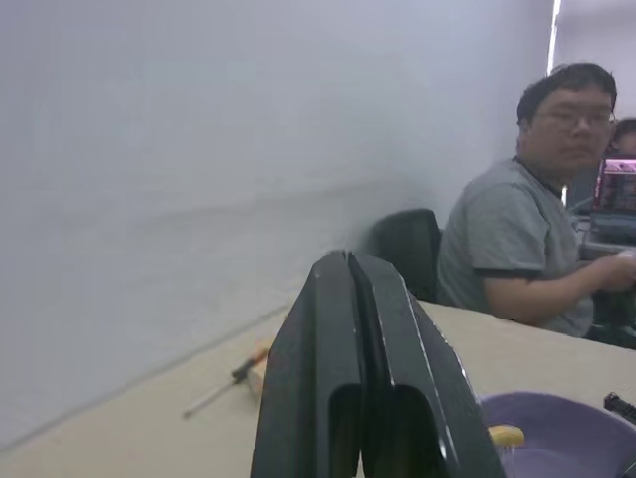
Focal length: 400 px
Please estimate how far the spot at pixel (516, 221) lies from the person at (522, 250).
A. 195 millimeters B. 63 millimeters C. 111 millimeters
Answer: B
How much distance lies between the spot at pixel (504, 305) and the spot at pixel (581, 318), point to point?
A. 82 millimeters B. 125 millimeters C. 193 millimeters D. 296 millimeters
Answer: C
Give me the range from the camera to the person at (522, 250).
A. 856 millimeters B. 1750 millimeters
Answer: A
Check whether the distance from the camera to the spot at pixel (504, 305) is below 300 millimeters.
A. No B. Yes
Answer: A
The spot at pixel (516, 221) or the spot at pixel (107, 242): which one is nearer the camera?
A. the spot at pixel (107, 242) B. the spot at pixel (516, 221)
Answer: A
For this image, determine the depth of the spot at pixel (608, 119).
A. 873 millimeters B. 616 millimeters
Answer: A
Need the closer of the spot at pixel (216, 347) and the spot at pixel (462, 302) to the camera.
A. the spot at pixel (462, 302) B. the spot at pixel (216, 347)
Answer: B
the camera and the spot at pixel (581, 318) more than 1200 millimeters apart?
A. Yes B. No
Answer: B
